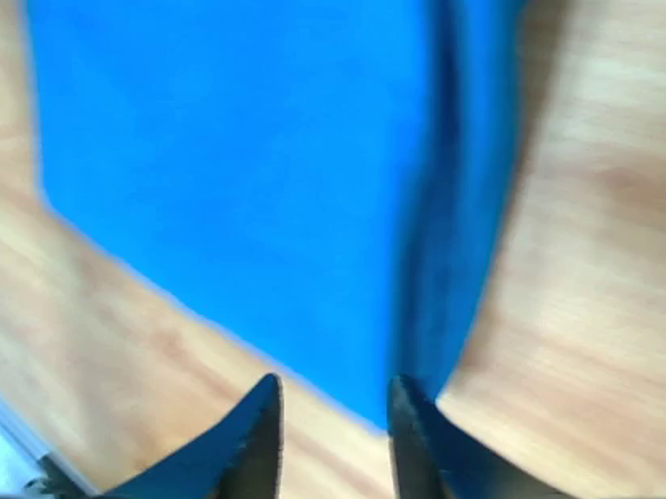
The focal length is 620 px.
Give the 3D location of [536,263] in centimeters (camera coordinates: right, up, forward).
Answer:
(6.0, -0.4, 18.1)

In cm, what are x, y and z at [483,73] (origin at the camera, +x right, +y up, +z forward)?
(3.6, 4.2, 15.1)

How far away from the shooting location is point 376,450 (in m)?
0.27

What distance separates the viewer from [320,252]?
19.8 centimetres

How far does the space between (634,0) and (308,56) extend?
0.09 meters

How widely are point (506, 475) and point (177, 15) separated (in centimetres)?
18.6

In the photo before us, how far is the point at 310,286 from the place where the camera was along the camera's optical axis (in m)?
0.20

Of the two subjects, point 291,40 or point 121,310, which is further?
point 121,310

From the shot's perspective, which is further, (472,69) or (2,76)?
(2,76)

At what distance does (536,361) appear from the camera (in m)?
0.19

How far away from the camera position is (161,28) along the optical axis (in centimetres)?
22.1

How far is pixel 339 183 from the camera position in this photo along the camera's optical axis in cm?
18.8

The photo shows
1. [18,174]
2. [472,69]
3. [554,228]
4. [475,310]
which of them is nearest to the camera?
[472,69]

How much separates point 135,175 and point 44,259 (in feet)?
0.72

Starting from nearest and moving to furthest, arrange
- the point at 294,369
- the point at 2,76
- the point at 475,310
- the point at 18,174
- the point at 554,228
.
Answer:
the point at 554,228, the point at 475,310, the point at 294,369, the point at 2,76, the point at 18,174

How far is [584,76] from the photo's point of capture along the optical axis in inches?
6.06

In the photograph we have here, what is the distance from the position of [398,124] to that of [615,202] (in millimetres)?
60

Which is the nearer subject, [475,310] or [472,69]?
[472,69]

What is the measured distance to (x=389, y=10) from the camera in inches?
6.24

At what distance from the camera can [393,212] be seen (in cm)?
17.5

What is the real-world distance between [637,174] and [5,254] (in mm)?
477

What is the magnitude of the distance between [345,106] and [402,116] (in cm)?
2.0

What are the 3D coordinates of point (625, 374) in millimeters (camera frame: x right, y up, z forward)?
(84, -36, 174)
